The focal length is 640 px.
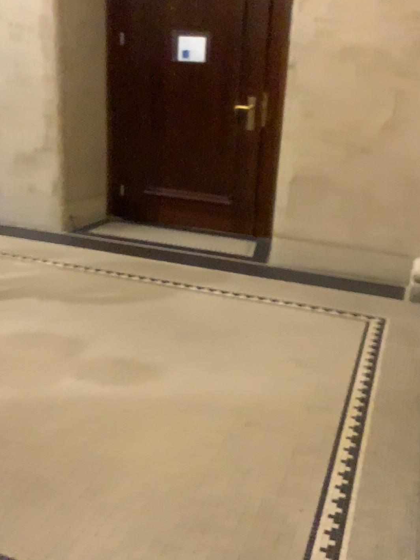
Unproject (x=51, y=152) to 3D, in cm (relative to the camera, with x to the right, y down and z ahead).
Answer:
(-119, -95, 474)

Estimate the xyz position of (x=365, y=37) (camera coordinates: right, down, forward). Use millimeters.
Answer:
(937, -1463, 3820)

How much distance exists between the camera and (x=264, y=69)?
461 cm

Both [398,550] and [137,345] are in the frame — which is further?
[137,345]

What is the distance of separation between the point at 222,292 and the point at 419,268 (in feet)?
4.02

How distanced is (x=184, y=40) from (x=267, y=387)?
2980mm

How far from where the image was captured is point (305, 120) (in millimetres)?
4102

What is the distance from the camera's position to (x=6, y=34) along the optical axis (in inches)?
179

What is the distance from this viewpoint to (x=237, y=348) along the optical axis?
10.7 feet

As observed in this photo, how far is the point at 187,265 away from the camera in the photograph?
14.3 feet

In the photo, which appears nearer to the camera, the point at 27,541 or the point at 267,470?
the point at 27,541

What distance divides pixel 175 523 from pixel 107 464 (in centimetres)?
39

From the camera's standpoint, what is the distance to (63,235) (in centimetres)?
486

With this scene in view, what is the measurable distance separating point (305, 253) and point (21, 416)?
2.41 m

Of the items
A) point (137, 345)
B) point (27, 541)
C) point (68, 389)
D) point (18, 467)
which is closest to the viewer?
point (27, 541)

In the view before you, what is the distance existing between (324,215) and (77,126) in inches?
81.1

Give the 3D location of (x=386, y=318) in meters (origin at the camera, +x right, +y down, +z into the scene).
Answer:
(1.02, 0.22, 3.72)

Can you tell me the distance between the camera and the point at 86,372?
2.95m

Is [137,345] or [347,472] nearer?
[347,472]

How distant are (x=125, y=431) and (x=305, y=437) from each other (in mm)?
715

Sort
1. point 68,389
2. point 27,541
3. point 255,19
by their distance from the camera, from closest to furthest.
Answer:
point 27,541, point 68,389, point 255,19

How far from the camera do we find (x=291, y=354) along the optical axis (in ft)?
10.6

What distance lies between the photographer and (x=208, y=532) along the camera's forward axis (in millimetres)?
2037
